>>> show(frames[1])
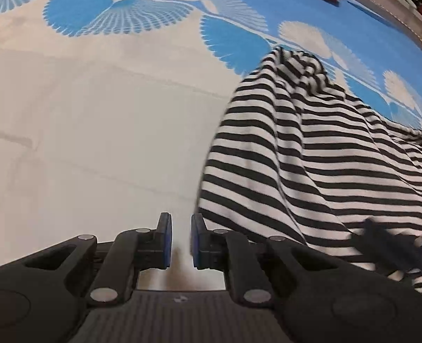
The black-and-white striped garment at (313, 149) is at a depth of 0.279 m.
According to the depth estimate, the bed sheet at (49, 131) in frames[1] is 0.232 m from the camera.
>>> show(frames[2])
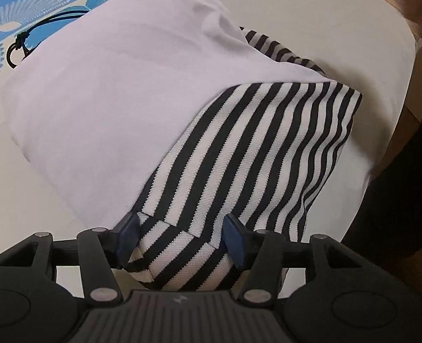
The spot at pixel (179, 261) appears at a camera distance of 0.127 m.
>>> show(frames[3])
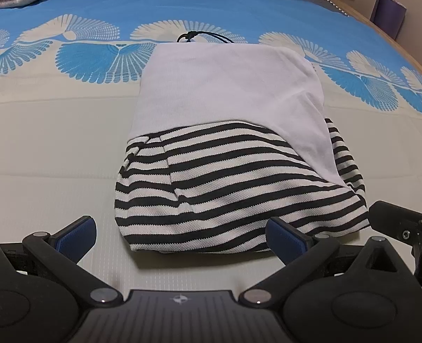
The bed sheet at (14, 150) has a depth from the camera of 0.267 m.
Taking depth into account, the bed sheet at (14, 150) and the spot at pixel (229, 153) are 0.271 m apart.
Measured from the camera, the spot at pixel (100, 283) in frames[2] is 0.063 m away.
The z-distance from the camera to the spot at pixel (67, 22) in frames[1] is 0.314 m.
